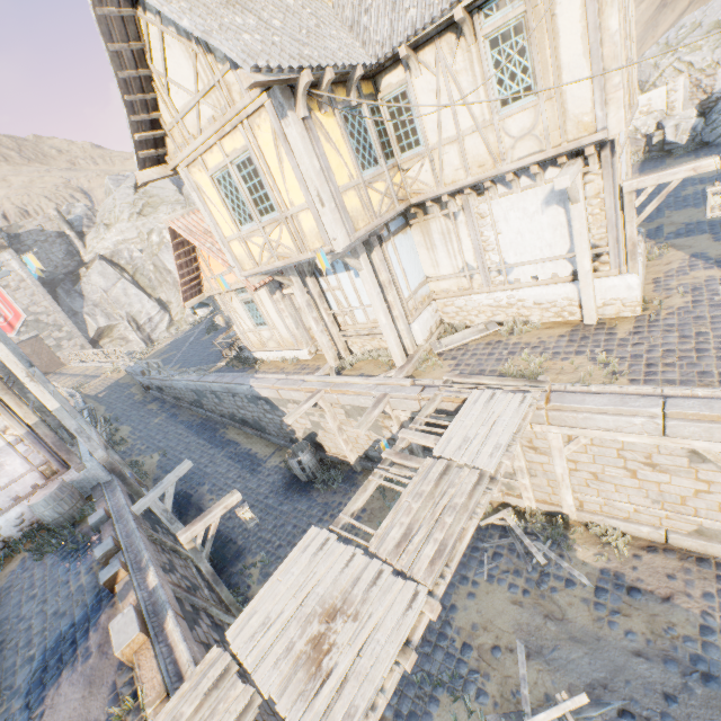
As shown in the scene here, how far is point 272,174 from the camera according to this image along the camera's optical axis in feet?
24.5

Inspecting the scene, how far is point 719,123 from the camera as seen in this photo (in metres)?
17.2

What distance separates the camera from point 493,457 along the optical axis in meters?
6.18

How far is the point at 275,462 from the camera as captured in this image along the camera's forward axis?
1455cm

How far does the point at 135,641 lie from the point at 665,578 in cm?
943

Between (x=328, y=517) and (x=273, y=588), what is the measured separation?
5.66 m

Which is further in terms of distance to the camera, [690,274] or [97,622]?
[690,274]

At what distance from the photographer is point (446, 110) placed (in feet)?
25.7

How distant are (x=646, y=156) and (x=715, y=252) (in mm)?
14831

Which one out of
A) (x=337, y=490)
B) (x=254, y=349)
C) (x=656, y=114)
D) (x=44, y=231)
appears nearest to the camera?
(x=337, y=490)

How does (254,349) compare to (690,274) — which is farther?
(254,349)

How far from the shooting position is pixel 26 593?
841 centimetres

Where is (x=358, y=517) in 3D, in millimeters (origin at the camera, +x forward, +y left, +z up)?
(10773, 51, -4697)

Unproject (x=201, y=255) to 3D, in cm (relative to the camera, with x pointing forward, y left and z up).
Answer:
(1373, 607, 401)

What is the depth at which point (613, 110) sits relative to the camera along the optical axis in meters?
6.52

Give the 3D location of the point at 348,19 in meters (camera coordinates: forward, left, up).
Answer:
(8.36, 0.27, 7.90)

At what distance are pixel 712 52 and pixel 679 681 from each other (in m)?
27.2

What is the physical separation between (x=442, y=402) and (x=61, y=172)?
101 meters

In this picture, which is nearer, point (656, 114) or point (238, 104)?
point (238, 104)

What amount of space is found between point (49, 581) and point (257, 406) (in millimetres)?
7658

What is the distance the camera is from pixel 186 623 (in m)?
6.48

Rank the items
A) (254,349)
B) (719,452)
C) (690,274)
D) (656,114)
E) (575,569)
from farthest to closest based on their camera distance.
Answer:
(656,114), (254,349), (690,274), (575,569), (719,452)

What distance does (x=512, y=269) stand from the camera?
9.63 metres
